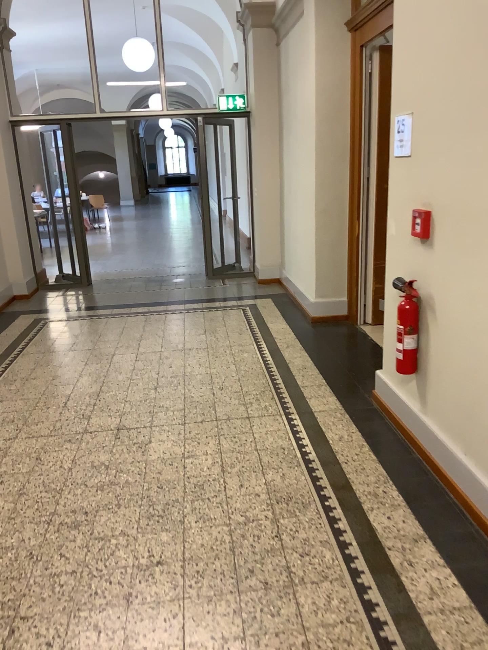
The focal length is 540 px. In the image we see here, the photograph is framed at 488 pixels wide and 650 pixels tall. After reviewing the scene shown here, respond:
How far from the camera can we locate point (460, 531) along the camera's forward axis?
225 cm

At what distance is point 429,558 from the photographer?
82.9 inches

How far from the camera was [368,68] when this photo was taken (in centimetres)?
460

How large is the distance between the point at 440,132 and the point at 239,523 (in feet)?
6.49

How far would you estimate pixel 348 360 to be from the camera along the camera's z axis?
420 centimetres

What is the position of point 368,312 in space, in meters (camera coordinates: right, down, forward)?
(1.10, -0.05, 4.74)

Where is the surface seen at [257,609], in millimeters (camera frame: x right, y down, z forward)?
(49, 1029, 1904)

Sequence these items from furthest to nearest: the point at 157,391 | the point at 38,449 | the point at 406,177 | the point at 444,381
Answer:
the point at 157,391
the point at 38,449
the point at 406,177
the point at 444,381

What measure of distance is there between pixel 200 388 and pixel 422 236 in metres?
1.90

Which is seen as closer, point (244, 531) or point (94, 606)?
point (94, 606)

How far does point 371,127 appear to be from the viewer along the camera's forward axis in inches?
183

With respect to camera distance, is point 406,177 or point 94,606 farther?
point 406,177

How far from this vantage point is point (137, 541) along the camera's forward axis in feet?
7.52

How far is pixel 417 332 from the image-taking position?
2814 mm

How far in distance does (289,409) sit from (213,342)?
1476mm

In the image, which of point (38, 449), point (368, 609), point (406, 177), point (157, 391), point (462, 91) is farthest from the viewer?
point (157, 391)

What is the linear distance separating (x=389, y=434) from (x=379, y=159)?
2508 millimetres

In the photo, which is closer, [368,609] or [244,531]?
[368,609]

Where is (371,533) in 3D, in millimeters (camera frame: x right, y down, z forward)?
(537, 903, 2262)

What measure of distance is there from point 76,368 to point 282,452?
208 cm

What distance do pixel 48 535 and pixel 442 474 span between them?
184cm

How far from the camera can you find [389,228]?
10.2ft

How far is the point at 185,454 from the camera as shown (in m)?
2.97
